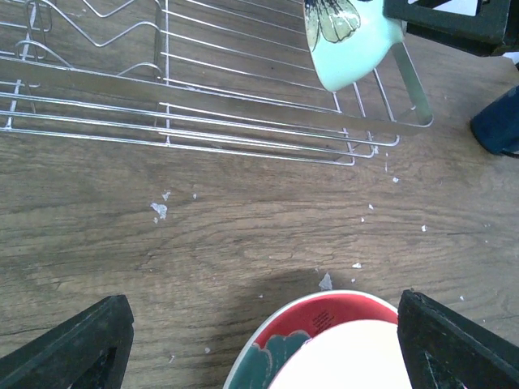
Relative to the jaws and in their own frame, the rack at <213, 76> is 5.5 centimeters left, 4.5 centimeters up and 30.1 centimeters forward.
The sideways and vertical offset from the gripper's axis to the cup at <350, 36> is 6.5 centimeters right and 8.2 centimeters up.
Moving straight along its axis, the tool tip reaches the level of the cup at <350, 36> after 19.2 centimeters.
